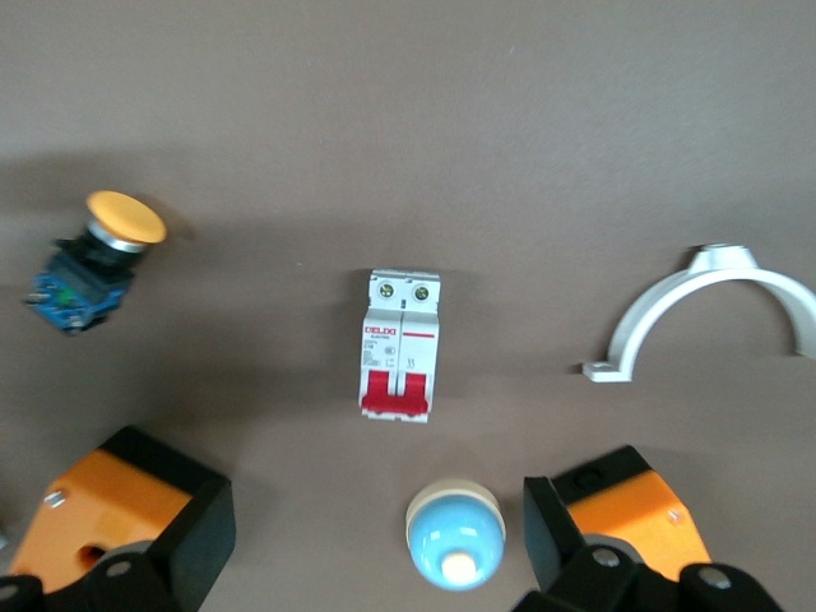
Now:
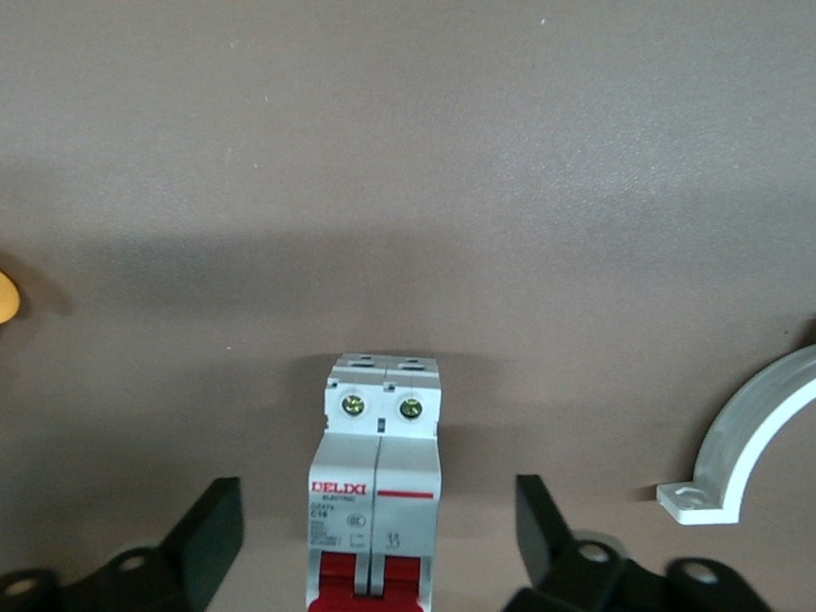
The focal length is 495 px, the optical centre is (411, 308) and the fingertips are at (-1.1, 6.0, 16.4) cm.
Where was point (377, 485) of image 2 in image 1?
[402, 329]
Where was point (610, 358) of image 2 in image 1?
[552, 275]
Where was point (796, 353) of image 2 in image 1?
[675, 274]
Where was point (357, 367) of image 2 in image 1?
[388, 273]
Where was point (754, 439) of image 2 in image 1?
[641, 322]
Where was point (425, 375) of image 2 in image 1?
[430, 276]
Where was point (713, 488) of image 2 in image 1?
[617, 361]
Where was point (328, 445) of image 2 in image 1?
[371, 313]
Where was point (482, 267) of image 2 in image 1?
[469, 212]
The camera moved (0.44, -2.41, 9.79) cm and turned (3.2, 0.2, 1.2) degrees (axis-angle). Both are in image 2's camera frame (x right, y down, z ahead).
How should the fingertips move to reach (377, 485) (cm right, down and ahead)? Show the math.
In image 1: (402, 329)
Lens distortion: small
With the camera's turn undone = (402, 329) rotated by (-3.2, -0.2, -1.2) degrees = (401, 357)
Shift in y = 357 - 485 = -128 px
Pixels from centre = 357 - 308 = 49 px
Depth = (focal length · move down - pixels from centre · move ahead) / shift = (495 · (-2.41) - 49 · 9.79) / (-128) = (-1192.95 - 479.71) / (-128) = -1672.66 / (-128) = 13.1 cm
Right of the camera = (x - centre x) · depth / focal length = (377 - 411) · 13.1 / 495 = -0.9 cm
Down from the camera = (y - centre y) · depth / focal length = (485 - 308) · 13.1 / 495 = 4.7 cm
From the fingertips = (right, down, depth) - fingertips = (-0.9, 4.7, 13.1) - (-1.1, 6.0, 16.4) = (0.2, -1.3, -3.3) cm
If I closed now, would that point be between the fingertips? maybe
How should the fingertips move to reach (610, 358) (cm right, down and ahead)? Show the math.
In image 1: (552, 275)
Lens distortion: small
With the camera's turn undone = (552, 275) rotated by (-3.2, -0.2, -1.2) degrees = (549, 300)
Shift in x = 549 - 610 = -61 px
Pixels from centre = 549 - 411 = 138 px
Depth = (focal length · move right - pixels from centre · move ahead) / shift = (495 · 0.44 - 138 · 9.79) / (-61) = (217.8 - 1351.02) / (-61) = -1133.22 / (-61) = 18.6 cm
Right of the camera = (x - centre x) · depth / focal length = (610 - 411) · 18.6 / 495 = 7.5 cm
Down from the camera = (y - centre y) · depth / focal length = (358 - 308) · 18.6 / 495 = 1.9 cm
From the fingertips = (right, down, depth) - fingertips = (7.5, 1.9, 18.6) - (-1.1, 6.0, 16.4) = (8.6, -4.1, 2.2) cm
If I closed now, would that point be between the fingertips? no
